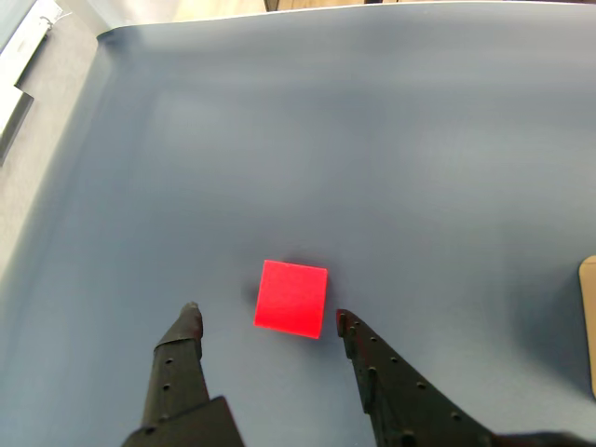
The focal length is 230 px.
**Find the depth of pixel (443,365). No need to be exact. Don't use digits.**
thirteen centimetres

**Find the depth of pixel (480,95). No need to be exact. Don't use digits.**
seventeen centimetres

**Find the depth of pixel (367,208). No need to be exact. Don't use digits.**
sixteen centimetres

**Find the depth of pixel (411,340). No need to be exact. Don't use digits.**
fourteen centimetres

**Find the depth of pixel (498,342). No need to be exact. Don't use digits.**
thirteen centimetres

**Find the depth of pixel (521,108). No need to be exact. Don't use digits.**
seventeen centimetres

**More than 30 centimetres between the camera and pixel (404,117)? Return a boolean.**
false

